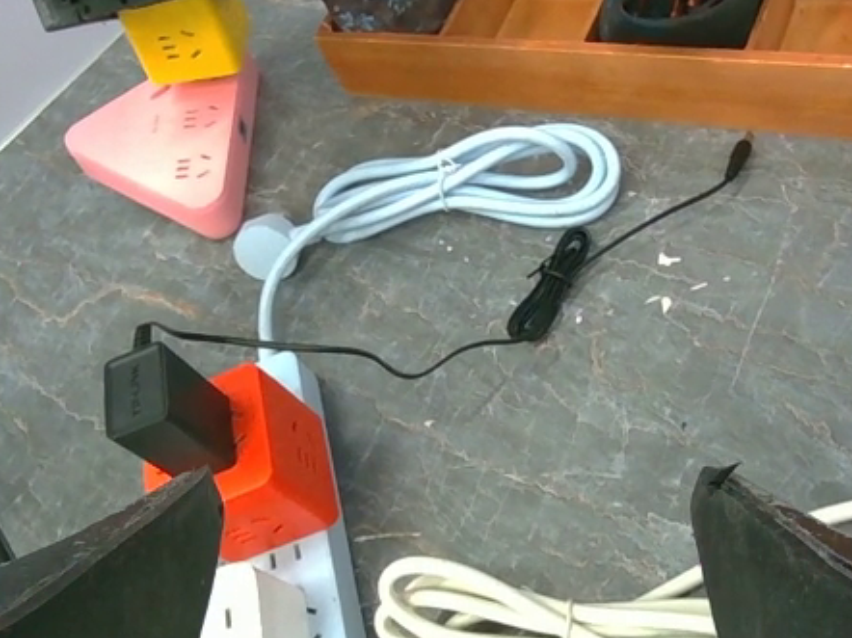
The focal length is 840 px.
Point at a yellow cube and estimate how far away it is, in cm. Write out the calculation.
Pixel: (186, 31)
Edge pixels: (133, 46), (248, 30)
Apparent size = √((248 − 133)² + (46 − 30)²) = 116 px
Actual size ≈ 7.0 cm
Depth = focal length × actual size ÷ apparent size = 840 × 7.0 ÷ 116 = 50.7 cm
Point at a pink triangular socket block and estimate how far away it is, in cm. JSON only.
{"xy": [168, 141], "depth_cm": 52.0}
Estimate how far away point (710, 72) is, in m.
0.399
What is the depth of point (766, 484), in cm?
34.7
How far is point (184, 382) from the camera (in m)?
0.311
